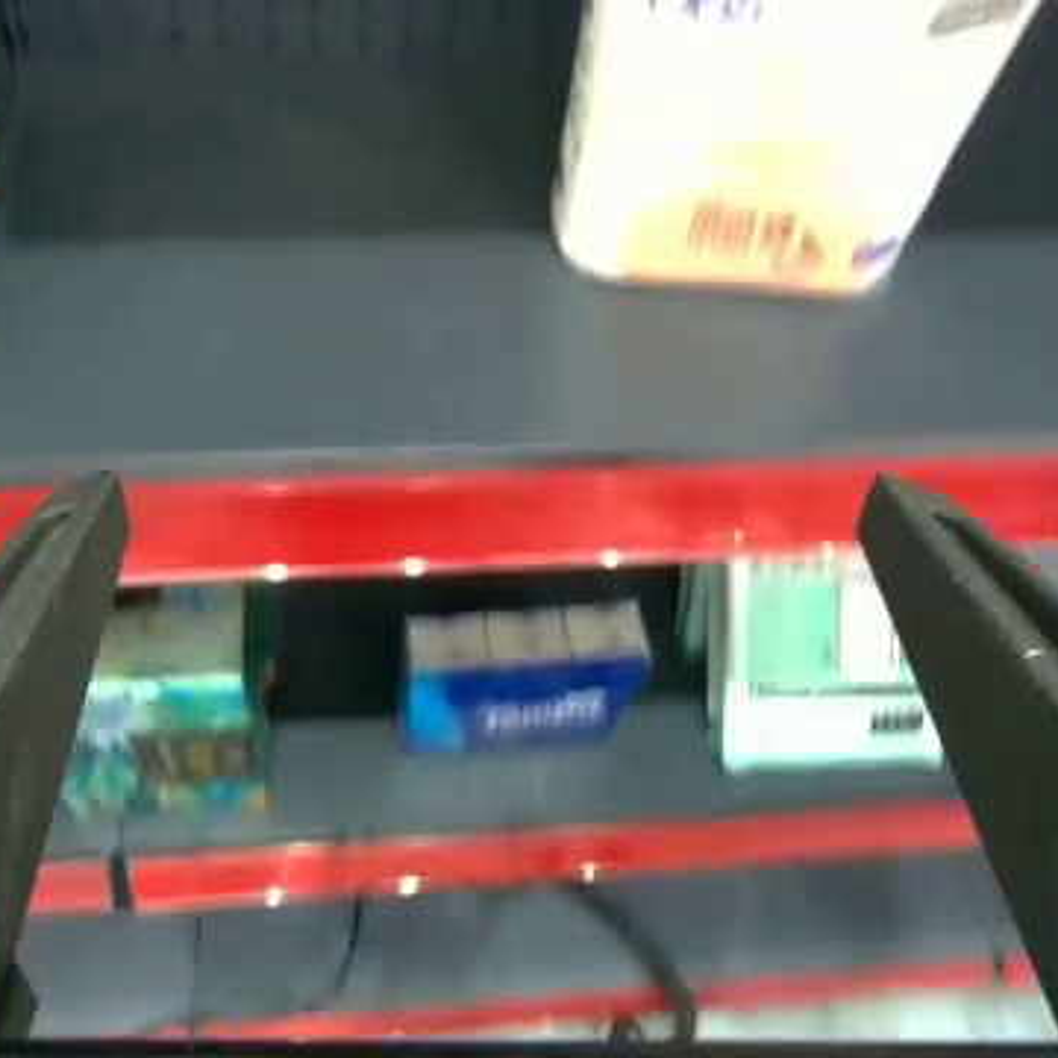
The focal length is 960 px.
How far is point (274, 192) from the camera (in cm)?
45.1
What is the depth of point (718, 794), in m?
0.709
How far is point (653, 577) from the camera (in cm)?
81.3
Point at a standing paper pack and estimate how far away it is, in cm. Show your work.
Location: (783, 148)
Endpoints: (562, 148), (956, 148)
Apparent size = 956 - 562 = 394 px
Actual size: about 15.2 cm
Depth = focal length * actual size / apparent size = 960 * 15.2 / 394 = 37.0 cm
